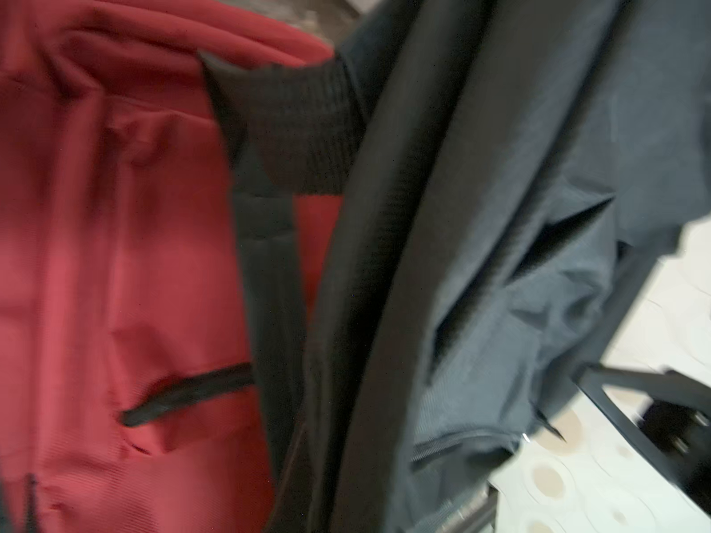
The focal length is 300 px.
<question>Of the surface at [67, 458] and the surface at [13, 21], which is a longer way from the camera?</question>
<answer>surface at [67, 458]</answer>
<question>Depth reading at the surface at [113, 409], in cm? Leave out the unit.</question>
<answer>14.3</answer>
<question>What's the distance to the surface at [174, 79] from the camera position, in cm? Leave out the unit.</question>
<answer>14.0</answer>
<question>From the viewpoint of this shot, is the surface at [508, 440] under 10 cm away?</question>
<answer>Nope.</answer>
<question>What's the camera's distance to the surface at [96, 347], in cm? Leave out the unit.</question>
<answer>13.3</answer>
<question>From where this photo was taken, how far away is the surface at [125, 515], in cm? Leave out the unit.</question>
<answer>15.6</answer>
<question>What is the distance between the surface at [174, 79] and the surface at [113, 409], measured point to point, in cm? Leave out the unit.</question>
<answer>15.9</answer>
